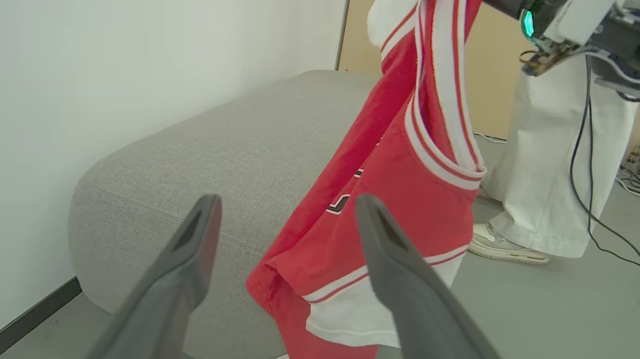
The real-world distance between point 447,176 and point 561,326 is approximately 28.8 inches.
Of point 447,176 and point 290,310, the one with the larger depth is point 290,310.
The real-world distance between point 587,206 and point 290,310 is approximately 30.3 inches.
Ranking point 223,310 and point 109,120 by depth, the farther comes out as point 109,120.
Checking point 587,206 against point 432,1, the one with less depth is point 432,1.
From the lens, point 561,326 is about 30.1 inches away.
